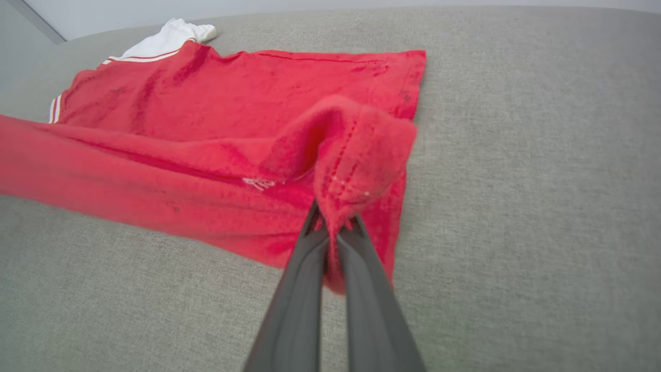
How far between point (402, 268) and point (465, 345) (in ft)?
0.17

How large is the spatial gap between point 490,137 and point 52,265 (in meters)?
0.38

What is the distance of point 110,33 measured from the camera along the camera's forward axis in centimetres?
45.5

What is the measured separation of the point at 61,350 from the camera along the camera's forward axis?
178 millimetres

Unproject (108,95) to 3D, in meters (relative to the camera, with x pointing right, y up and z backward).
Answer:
(-0.261, 0.104, -0.289)

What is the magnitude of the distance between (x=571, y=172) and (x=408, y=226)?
0.12 meters

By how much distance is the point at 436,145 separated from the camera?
0.19 m

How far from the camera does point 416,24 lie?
28.8cm

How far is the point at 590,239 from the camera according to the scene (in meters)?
0.15

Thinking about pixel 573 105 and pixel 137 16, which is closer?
pixel 573 105

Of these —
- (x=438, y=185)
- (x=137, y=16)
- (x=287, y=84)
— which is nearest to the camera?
(x=438, y=185)

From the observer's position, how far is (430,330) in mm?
143

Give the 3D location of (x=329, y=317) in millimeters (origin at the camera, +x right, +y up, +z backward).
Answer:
(0, -82, -153)

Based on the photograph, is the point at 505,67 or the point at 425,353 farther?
the point at 505,67

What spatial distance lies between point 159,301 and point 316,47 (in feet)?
0.94

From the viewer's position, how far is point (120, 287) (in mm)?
187

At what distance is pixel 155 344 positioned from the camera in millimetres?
167

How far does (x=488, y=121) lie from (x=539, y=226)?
0.09 metres

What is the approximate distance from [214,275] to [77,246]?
0.464 ft

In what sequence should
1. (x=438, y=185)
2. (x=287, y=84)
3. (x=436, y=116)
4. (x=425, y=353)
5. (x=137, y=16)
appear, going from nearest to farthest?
1. (x=425, y=353)
2. (x=438, y=185)
3. (x=436, y=116)
4. (x=287, y=84)
5. (x=137, y=16)

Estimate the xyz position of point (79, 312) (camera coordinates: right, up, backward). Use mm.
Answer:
(-195, -101, -186)

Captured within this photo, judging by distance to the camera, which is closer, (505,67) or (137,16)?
(505,67)

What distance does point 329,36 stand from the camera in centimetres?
29.6
